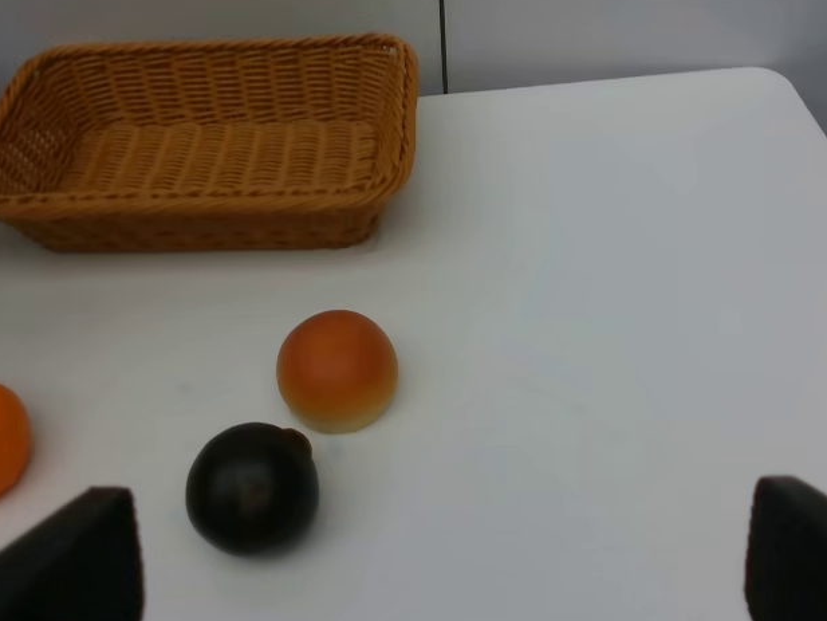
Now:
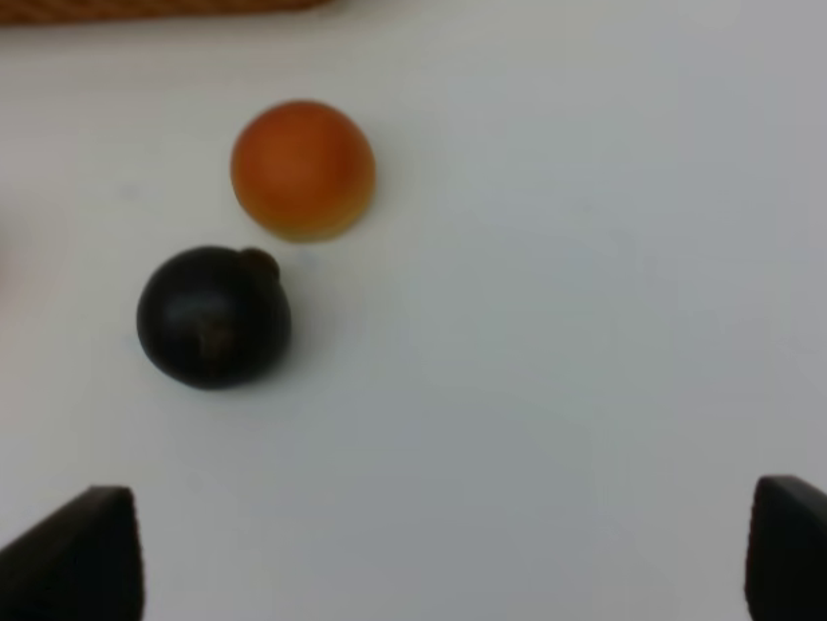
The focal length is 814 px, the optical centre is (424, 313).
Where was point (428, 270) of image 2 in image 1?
[442, 459]
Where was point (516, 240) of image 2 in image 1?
[521, 436]
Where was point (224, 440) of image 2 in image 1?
[248, 608]
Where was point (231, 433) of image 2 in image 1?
[255, 602]
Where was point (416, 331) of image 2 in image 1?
[430, 513]
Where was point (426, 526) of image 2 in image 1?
out of view
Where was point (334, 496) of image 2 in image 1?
out of view
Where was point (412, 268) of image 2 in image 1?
[428, 457]
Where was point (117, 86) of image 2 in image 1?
[184, 301]
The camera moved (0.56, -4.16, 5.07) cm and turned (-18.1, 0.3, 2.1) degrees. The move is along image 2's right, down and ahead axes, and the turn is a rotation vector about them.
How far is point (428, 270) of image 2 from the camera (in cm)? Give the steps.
Match in image 1: (442, 459)
Lens distortion: small
Without the rotation = (442, 459) rotated by (18.1, -0.3, -2.1) degrees = (438, 199)
Parallax in y = 199 - 270 = -71 px
Pixels from centre = 199 - 313 = -114 px
Depth = (focal length * move down - pixels from centre * move ahead) / parallax = (814 * (-4.16) - (-114) * 5.07) / (-71) = (-3386.24 - (-577.98)) / (-71) = -2808.26 / (-71) = 39.6 cm
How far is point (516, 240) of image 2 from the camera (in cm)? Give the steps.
Match in image 1: (521, 436)
Lens distortion: small
Without the rotation = (521, 436) rotated by (18.1, -0.3, -2.1) degrees = (517, 173)
Parallax in y = 173 - 240 = -67 px
Pixels from centre = 173 - 313 = -140 px
Depth = (focal length * move down - pixels from centre * move ahead) / parallax = (814 * (-4.16) - (-140) * 5.07) / (-67) = (-3386.24 - (-709.8)) / (-67) = -2676.44 / (-67) = 39.9 cm
